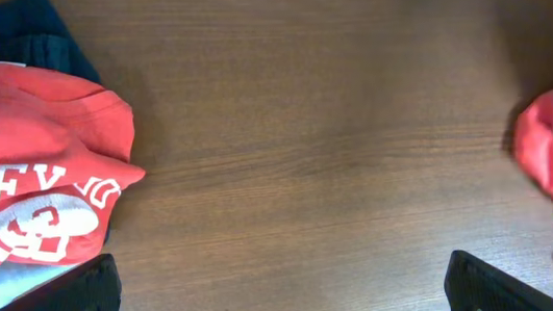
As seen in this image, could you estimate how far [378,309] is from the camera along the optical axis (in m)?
0.389

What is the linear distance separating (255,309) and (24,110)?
0.291m

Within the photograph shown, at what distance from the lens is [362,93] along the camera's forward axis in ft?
1.357

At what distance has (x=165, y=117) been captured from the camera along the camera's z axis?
14.89 inches

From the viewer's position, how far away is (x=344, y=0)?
0.423 metres

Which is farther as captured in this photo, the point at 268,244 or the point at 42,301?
the point at 268,244

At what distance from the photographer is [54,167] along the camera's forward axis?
0.279 m

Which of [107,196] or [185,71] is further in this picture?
[185,71]

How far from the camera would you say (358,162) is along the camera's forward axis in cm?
40.4

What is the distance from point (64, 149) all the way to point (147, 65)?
137 millimetres

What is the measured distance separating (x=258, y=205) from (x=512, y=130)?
35.1 centimetres

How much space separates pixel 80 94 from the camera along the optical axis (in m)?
0.326

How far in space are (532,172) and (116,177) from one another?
0.500 metres

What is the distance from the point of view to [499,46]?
0.449m

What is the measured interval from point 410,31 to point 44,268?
1.561 ft

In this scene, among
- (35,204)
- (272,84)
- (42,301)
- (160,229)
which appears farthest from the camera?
(272,84)

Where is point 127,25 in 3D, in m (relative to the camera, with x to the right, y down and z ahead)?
(-0.168, -0.147, 0.383)

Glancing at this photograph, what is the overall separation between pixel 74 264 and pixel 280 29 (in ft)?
1.076

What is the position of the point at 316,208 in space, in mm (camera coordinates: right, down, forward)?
(46, 61, 391)

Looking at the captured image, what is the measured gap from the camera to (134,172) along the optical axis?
0.334 m

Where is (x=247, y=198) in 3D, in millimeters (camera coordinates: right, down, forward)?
(-32, 48, 382)

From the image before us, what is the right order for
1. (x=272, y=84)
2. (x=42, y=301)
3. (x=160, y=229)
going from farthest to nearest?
1. (x=272, y=84)
2. (x=160, y=229)
3. (x=42, y=301)

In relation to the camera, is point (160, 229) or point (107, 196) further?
point (160, 229)
